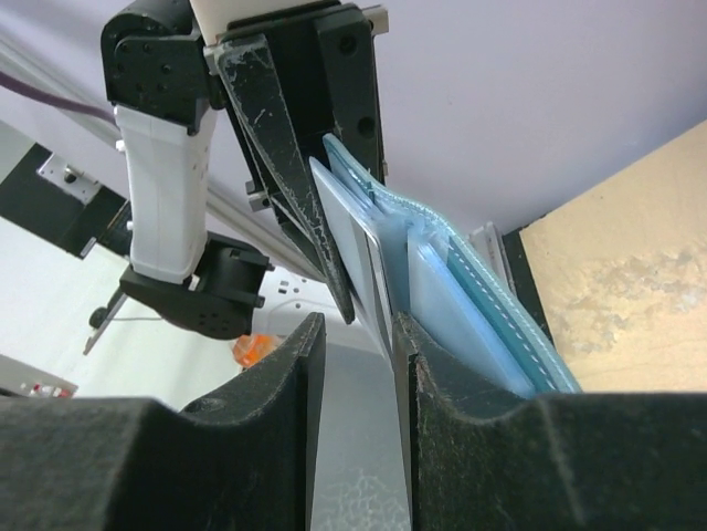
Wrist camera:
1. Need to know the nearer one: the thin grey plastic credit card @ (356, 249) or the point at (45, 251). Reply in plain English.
From the camera's viewpoint, the closer of the thin grey plastic credit card @ (356, 249) and the point at (45, 251) is the thin grey plastic credit card @ (356, 249).
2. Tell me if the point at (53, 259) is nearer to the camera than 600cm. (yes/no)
yes
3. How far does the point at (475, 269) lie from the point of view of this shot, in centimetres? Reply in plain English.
The z-distance from the camera to the point at (475, 269) is 10.9cm.
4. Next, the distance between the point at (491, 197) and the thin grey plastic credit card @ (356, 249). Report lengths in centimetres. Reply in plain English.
The point at (491, 197) and the thin grey plastic credit card @ (356, 249) sit about 60.1cm from each other.
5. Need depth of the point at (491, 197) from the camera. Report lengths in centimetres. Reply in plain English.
In this image, the depth of the point at (491, 197) is roughly 70.1cm.
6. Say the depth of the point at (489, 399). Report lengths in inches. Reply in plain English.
From where the picture was taken, the point at (489, 399) is about 2.9in away.
